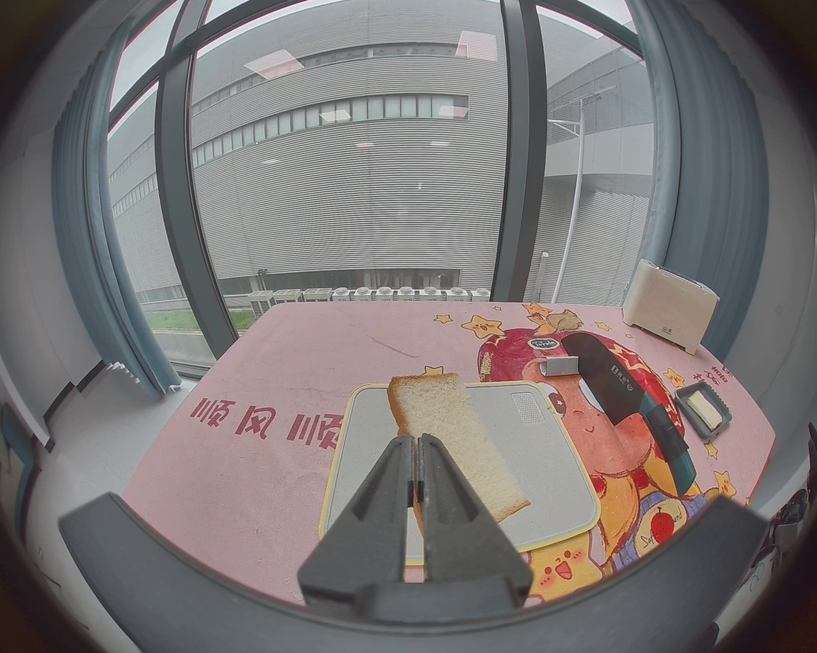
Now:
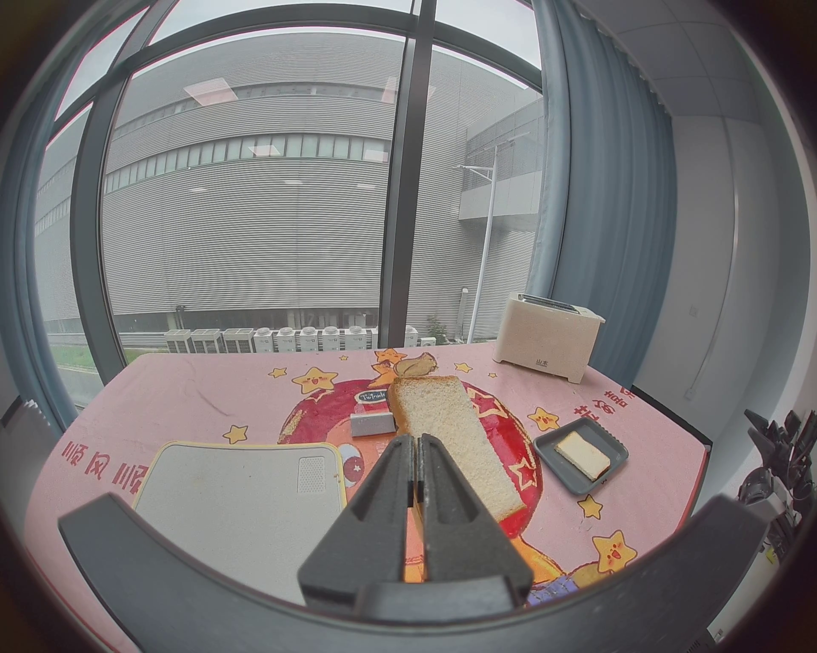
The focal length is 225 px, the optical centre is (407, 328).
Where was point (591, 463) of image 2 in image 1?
[710, 417]
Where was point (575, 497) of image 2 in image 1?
[702, 439]
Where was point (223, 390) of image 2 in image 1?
[395, 334]
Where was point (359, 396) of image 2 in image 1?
[531, 342]
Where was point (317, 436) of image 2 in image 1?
[514, 375]
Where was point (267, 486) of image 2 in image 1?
[492, 420]
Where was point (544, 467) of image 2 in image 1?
[682, 414]
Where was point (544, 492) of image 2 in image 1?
[685, 431]
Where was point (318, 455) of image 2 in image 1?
[525, 392]
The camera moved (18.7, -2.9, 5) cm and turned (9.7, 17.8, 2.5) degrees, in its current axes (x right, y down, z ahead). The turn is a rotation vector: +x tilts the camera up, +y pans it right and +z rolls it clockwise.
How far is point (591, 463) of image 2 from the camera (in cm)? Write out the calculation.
Match in image 1: (710, 417)
Lens distortion: too large to triangulate
Depth ≈ 23.5 cm
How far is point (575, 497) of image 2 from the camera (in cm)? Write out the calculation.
Match in image 1: (702, 439)
Lens distortion: too large to triangulate
Depth ≈ 20.2 cm
